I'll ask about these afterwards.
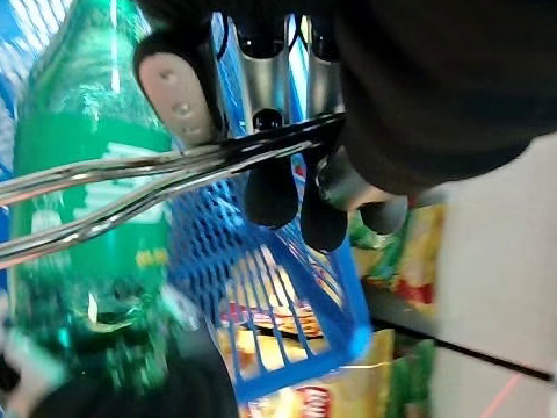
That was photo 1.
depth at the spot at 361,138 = 7.6 cm
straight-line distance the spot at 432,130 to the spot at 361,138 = 1.5 cm
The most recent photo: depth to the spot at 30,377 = 13.4 cm
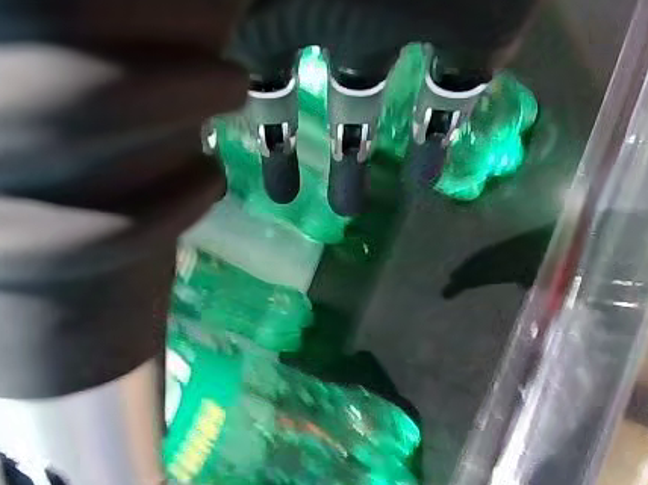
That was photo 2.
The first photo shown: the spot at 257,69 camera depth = 11.6 cm
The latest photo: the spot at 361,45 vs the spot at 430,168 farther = the spot at 430,168
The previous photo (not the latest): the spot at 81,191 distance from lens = 13.3 cm
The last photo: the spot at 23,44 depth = 4.1 cm
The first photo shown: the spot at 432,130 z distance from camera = 6.4 cm
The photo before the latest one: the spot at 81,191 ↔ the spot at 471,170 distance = 12.6 cm
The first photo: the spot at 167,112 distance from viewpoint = 9.9 cm
